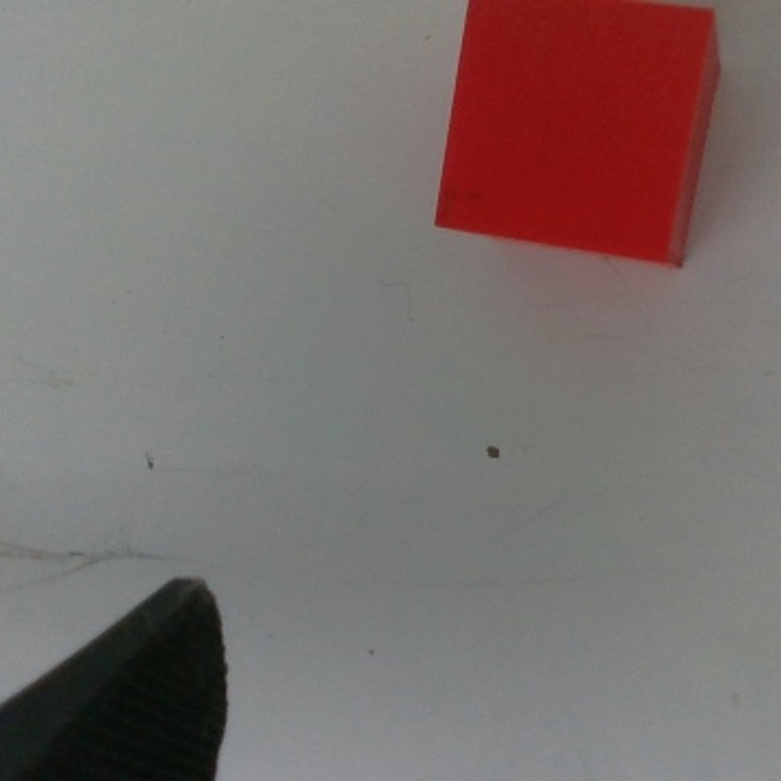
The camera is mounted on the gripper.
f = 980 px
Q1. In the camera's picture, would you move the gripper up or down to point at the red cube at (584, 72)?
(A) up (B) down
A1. (A)

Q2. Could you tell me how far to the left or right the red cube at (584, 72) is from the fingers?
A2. right 0.017 m

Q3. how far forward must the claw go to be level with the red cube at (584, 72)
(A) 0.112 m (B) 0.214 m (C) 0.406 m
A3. (A)

